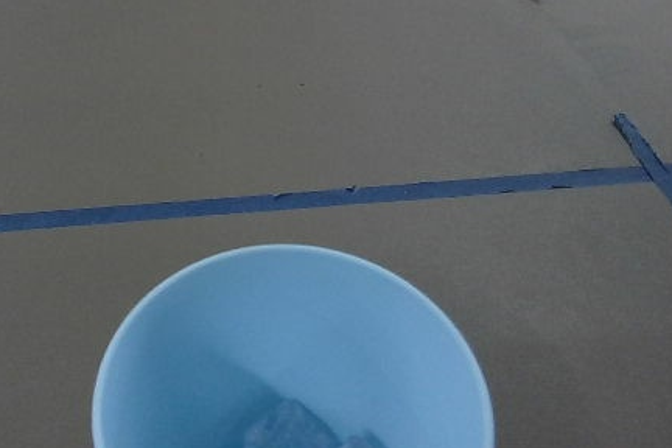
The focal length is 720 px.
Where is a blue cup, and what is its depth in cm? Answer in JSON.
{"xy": [251, 327], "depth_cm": 18.0}
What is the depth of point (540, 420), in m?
0.230
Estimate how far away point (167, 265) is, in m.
0.277
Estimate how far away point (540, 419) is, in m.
0.231
